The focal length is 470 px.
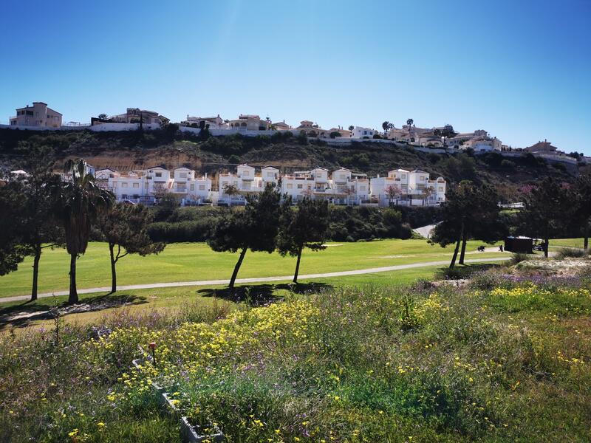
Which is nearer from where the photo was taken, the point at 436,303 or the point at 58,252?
the point at 436,303

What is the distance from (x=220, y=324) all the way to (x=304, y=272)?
27236mm

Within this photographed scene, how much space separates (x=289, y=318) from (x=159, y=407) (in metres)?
4.68

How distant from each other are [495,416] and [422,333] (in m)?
3.67

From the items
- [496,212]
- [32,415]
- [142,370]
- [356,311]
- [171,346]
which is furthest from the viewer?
[496,212]

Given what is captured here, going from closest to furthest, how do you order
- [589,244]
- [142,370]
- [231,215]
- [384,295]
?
1. [142,370]
2. [384,295]
3. [231,215]
4. [589,244]

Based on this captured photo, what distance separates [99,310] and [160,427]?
684 inches

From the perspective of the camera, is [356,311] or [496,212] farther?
[496,212]

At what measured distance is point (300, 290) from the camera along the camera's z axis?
26.7 metres

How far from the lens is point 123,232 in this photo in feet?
105

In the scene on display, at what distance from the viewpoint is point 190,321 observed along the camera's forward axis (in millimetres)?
11898

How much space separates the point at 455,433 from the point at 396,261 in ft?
123

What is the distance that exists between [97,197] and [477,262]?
29894 mm

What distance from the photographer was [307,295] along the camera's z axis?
15727 millimetres

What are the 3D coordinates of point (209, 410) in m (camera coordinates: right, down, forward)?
(-1.11, 2.44, 6.08)

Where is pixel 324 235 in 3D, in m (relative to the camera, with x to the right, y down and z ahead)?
(2.16, 1.01, 34.78)

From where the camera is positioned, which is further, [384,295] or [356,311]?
[384,295]

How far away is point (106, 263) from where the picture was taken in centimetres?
4203

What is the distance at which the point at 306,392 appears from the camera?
668 cm

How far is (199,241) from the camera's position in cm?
6512

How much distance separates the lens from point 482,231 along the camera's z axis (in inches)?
1670

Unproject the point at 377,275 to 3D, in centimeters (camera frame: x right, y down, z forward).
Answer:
(553, 368, 3180)

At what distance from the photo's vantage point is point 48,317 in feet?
72.8
